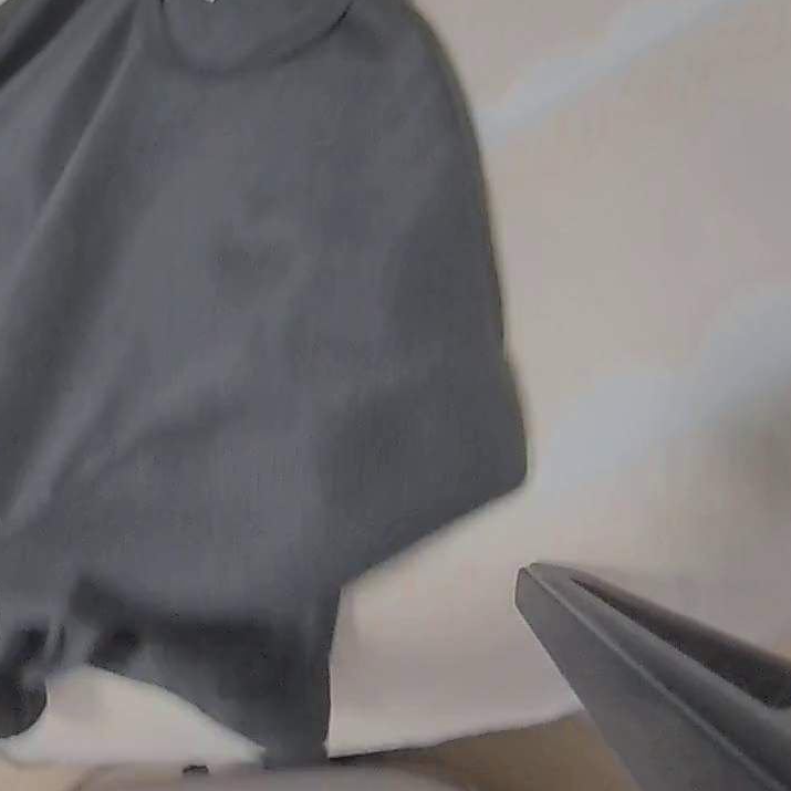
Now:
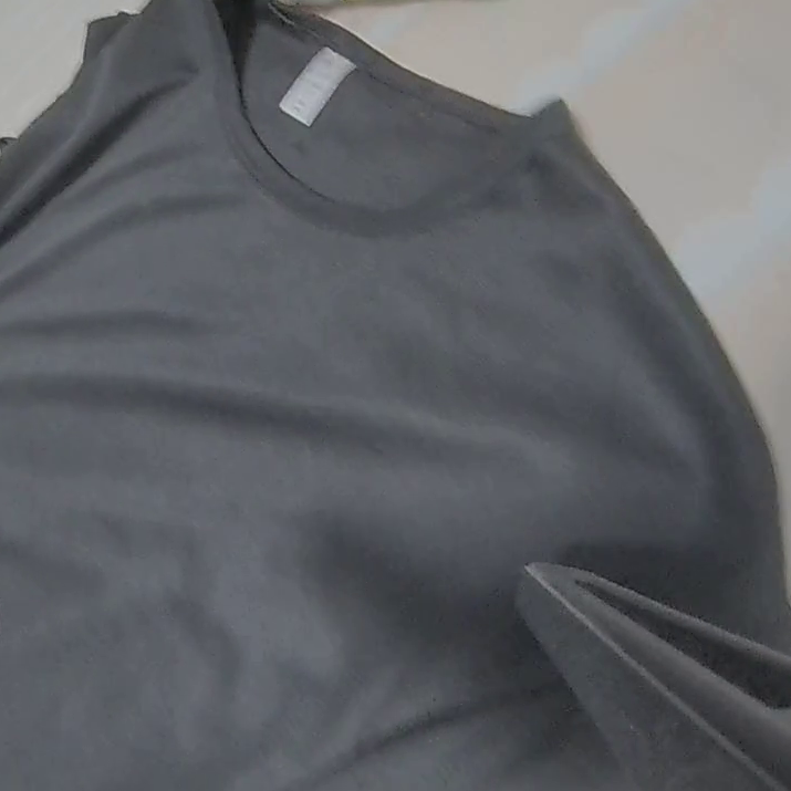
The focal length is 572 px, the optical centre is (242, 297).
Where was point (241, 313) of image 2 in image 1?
[125, 154]
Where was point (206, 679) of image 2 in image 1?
[18, 479]
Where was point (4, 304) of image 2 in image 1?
out of view
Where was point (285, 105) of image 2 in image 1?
out of view
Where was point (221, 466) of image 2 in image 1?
[75, 279]
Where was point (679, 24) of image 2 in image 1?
out of view
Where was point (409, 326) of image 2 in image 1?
[261, 151]
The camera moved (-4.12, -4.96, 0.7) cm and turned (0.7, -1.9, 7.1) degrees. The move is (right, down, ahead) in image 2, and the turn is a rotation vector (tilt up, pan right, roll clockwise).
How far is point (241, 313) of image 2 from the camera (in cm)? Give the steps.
Match in image 1: (125, 154)
Lens distortion: small
Without the rotation = (125, 154) rotated by (-0.7, 1.9, -7.1) degrees = (129, 177)
Parallax in y = 177 − 313 = -136 px
Pixels from centre = 177 − 297 = -120 px
Depth = (focal length × move down − pixels from centre × move ahead) / parallax = (572 × (-4.96) − (-120) × 0.7) / (-136) = (-2837.12 − (-84)) / (-136) = -2753.12 / (-136) = 20.2 cm
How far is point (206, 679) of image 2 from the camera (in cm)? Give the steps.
Match in image 1: (18, 479)
Lens distortion: too large to triangulate
Depth by eye ≈ 14.7 cm
